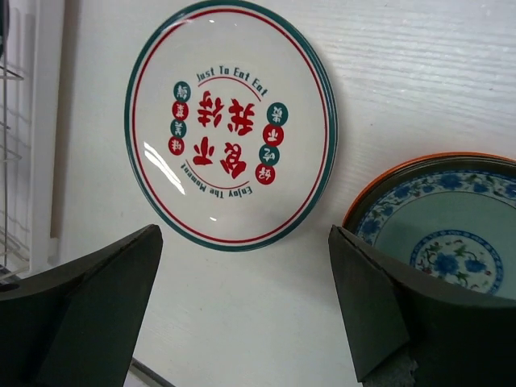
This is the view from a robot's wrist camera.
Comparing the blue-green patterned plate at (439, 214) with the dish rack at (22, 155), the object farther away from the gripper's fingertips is the dish rack.
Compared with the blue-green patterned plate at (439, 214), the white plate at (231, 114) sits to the left in the photo.
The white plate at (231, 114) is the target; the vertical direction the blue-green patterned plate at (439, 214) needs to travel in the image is up.
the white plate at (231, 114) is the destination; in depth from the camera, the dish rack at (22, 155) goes closer
